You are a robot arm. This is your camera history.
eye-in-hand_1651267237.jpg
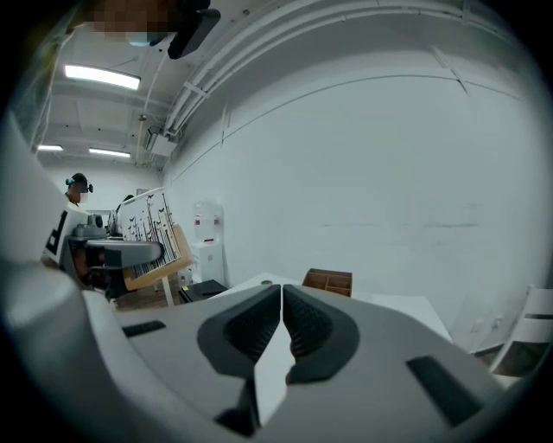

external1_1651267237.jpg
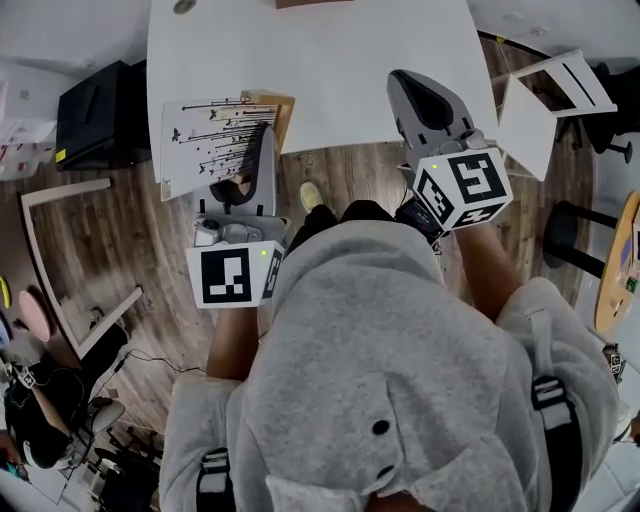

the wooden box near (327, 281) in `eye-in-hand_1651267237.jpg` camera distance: 19 in
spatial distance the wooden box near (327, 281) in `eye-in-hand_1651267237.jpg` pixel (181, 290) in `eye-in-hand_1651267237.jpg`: 48 in
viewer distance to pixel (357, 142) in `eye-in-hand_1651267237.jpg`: 27 in
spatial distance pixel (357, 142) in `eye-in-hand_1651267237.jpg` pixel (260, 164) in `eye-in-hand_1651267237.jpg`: 32 in
